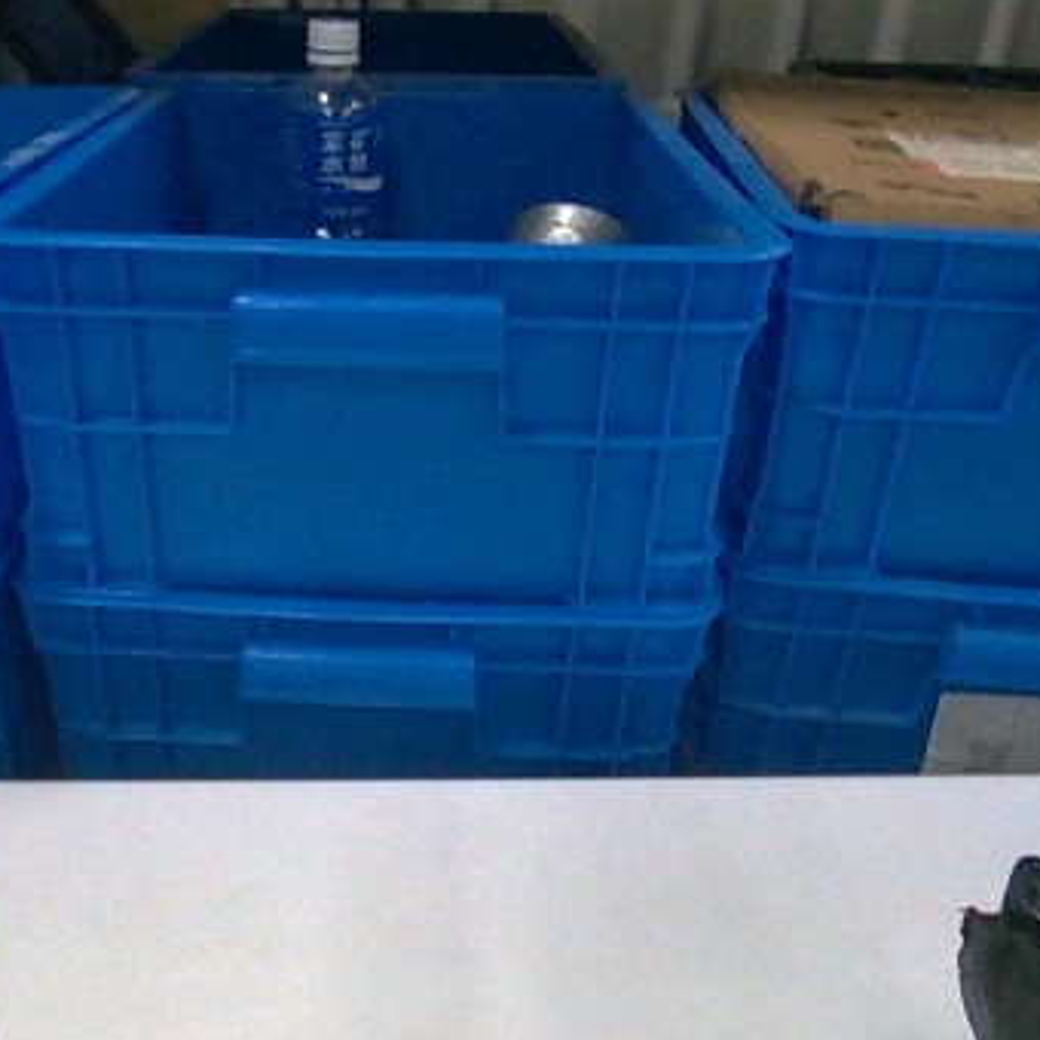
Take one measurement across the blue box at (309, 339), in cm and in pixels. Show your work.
Real size ~ 28.5 cm
Opposite edges: (5, 333), (745, 348)
Size in pixels = sqrt((745 - 5)**2 + (348 - 333)**2) = 740 px
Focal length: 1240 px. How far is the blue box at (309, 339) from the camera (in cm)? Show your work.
Depth = focal length * real size / size in pixels = 1240 * 28.5 / 740 = 47.8 cm
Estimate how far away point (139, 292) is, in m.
0.466
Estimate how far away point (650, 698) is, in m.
0.554
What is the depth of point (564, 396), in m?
0.483
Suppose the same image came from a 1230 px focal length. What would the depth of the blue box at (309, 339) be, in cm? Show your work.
Depth = focal length * real size / size in pixels = 1230 * 28.5 / 740 = 47.4 cm
